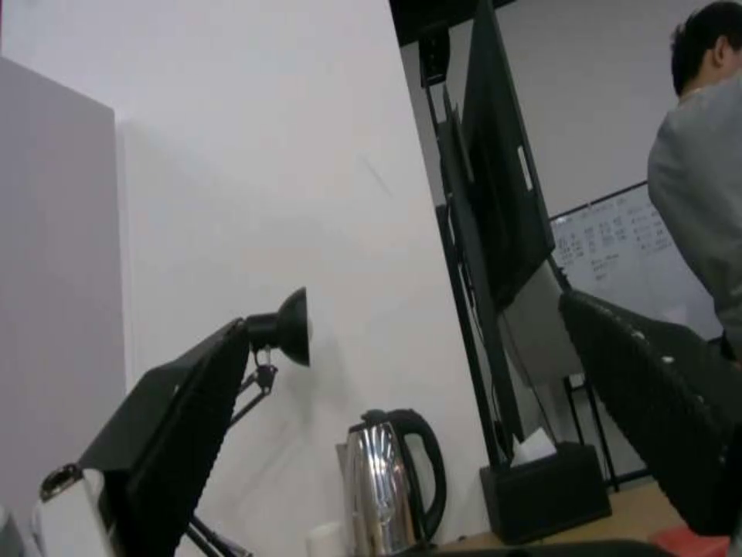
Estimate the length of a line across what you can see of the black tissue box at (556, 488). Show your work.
Actual span ~ 21.4 cm
Edge pixels: (488, 510), (601, 474)
Span in pixels = sqrt((601 - 488)**2 + (510 - 474)**2) = 119 px
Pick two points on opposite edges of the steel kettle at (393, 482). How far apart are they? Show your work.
Actual span ~ 20.5 cm
Edge pixels: (344, 484), (445, 480)
Span in pixels = sqrt((445 - 344)**2 + (484 - 480)**2) = 101 px
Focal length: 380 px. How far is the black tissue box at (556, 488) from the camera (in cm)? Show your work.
Distance from the camera = focal length * actual span / span in pixels = 380 * 21.4 / 119 = 68.3 cm
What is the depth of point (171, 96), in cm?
111.8
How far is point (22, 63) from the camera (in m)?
1.236
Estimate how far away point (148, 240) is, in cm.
105.7
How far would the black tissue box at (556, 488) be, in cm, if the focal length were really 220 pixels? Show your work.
Distance from the camera = focal length * actual span / span in pixels = 220 * 21.4 / 119 = 39.6 cm
